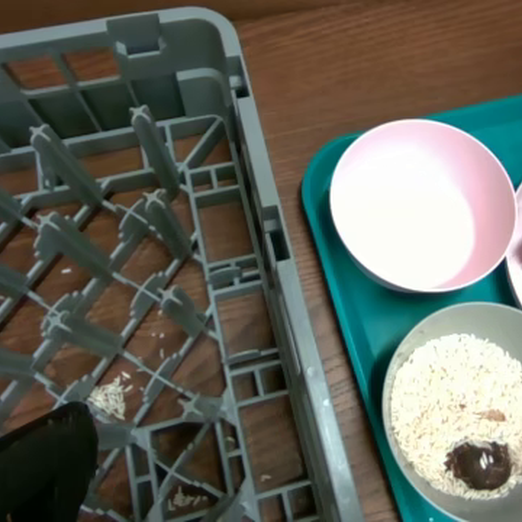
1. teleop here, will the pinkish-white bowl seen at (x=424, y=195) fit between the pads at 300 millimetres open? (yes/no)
yes
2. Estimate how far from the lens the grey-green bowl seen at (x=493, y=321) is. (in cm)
It's 28.6 centimetres away.
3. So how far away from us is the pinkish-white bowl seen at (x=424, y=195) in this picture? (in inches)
Around 13.4 inches.
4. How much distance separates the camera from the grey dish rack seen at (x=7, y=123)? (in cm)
Around 30.5 centimetres.
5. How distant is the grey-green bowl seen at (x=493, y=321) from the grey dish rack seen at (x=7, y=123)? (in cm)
Around 33.5 centimetres, point to point.
